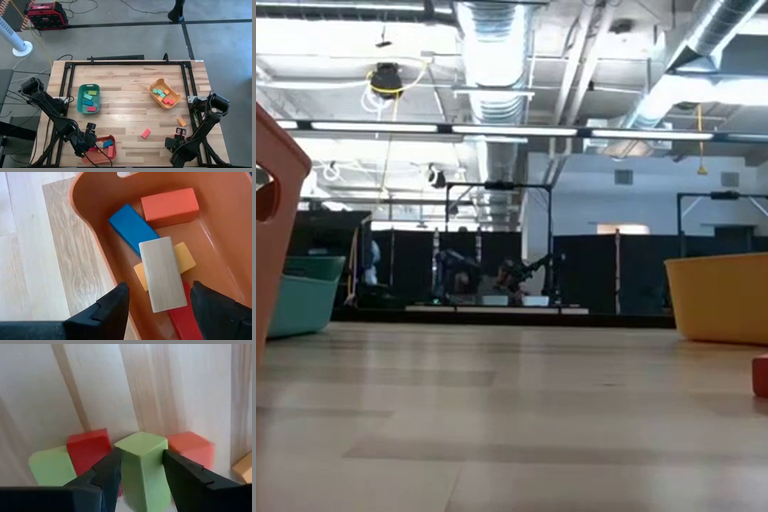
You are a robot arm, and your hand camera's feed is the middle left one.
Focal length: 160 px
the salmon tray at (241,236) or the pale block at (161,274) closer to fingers The pale block
